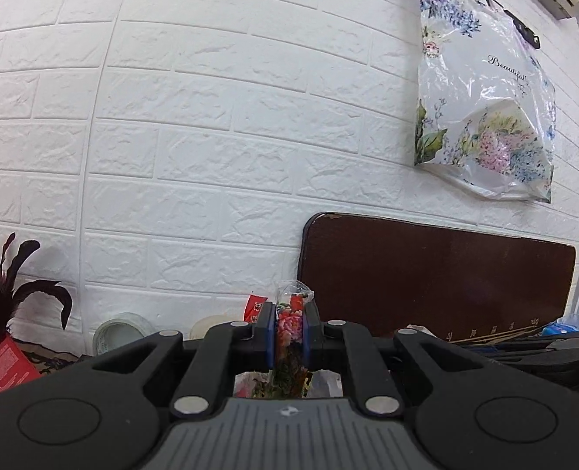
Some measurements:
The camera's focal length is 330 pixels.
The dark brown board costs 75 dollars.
At what distance from the camera does the white brick wall seen at [191, 147] appear? Report lengths in millimetres. Answer in JSON.
Answer:
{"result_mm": 402}
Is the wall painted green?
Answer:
No, it's white.
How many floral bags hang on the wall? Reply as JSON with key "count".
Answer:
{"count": 1}
How far does the point at [303, 228] lie from the point of view of this shot? Report lengths in millimetres. Answer in JSON.
Answer:
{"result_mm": 450}
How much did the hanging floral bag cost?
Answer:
Can't tell from the photo.
the depth at the floral-printed packet seen at [287, 330]? Report lengths in millimetres. Answer in JSON.
Answer:
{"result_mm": 128}
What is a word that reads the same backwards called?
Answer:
A word that reads the same backwards is called a palindrome.
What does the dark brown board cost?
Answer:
The dark brown board costs 75 dollars.
